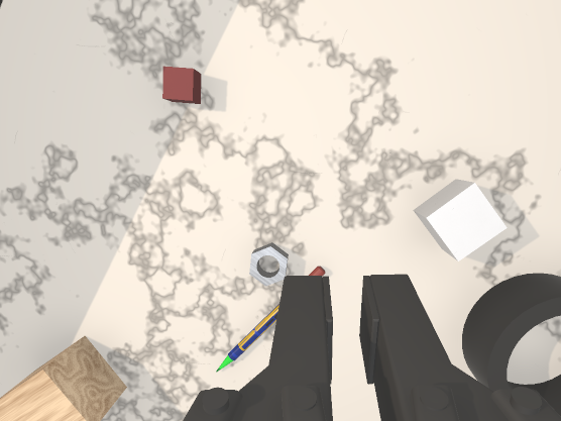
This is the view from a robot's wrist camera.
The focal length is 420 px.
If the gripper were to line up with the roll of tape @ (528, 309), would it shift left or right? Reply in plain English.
Horizontally, the roll of tape is offset from the gripper to the right.
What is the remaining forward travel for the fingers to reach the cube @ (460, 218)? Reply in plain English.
To be level with the cube @ (460, 218), the gripper must still advance 14.9 cm.
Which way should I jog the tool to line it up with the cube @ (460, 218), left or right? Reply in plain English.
With the gripper as reference, the cube @ (460, 218) sits to the right.
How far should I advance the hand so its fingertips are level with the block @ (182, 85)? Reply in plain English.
Moving straight along its axis, the tool tip reaches the level of the block @ (182, 85) after 19.5 cm.
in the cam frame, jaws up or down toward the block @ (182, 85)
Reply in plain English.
To point right at the block @ (182, 85), the image-frame shift for the gripper is up.
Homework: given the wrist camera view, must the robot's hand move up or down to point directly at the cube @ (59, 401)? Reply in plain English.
To aim directly at the cube @ (59, 401), the end effector must shift, in its own camera frame, down.
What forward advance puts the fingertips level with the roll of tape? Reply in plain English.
Counting only the direction the gripper points, the roll of tape is ahead of the jaw tips by 11.8 cm.
